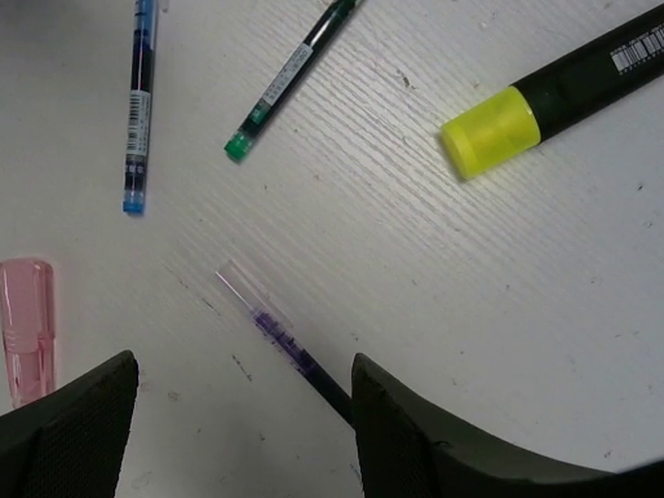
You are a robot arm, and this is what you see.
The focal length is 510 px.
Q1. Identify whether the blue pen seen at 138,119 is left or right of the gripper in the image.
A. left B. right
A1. A.

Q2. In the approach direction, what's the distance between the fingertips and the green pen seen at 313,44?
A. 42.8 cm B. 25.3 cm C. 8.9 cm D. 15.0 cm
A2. D.

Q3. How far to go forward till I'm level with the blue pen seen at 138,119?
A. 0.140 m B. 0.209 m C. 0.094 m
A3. A.

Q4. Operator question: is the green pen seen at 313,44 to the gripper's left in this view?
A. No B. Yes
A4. A.

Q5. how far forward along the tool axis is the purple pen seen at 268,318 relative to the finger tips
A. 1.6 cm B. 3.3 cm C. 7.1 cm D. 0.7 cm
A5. C.

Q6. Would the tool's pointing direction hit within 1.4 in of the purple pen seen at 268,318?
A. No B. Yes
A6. A.

